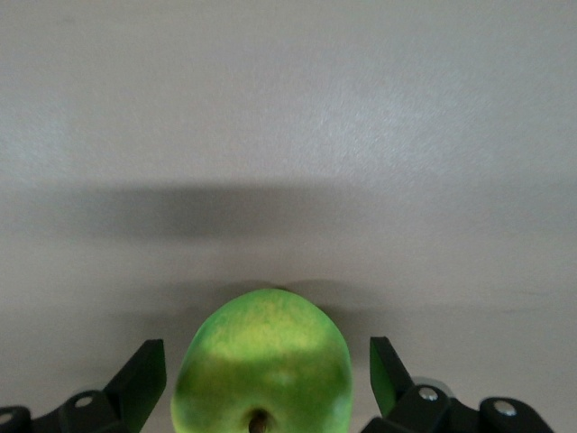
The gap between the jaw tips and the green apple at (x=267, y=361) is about 1.2 inches.
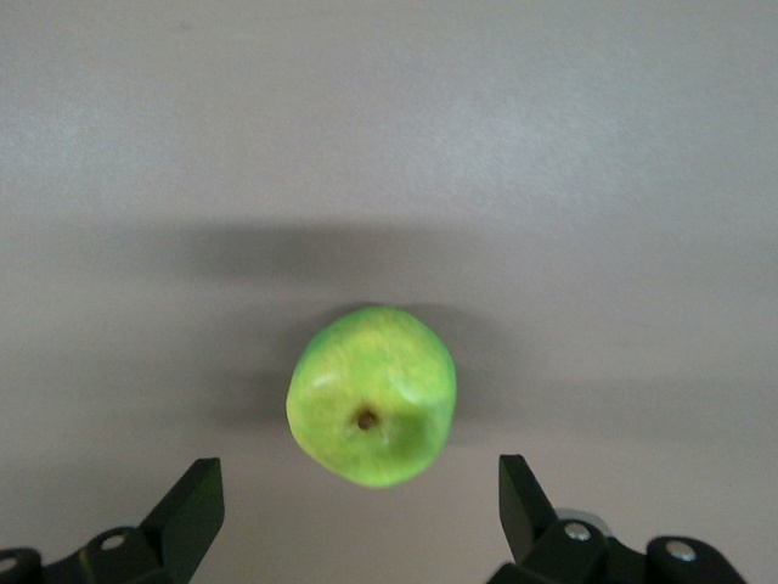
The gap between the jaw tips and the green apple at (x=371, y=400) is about 1.4 inches.
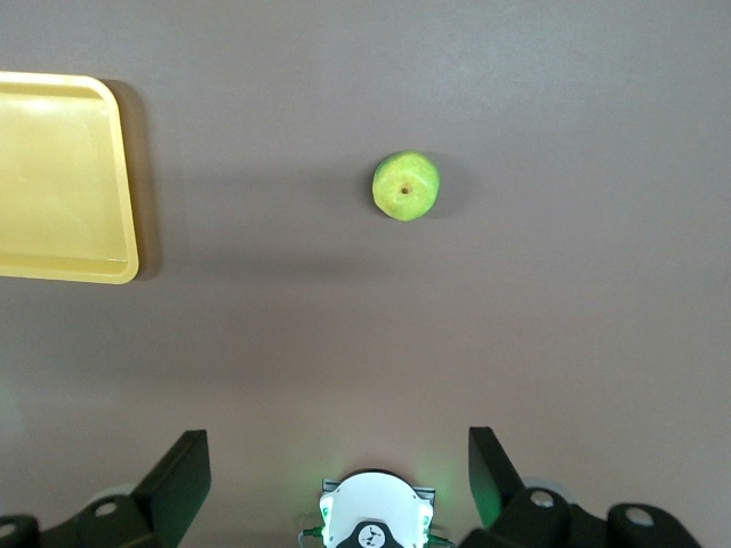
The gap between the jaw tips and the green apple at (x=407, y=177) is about 14.4 inches.
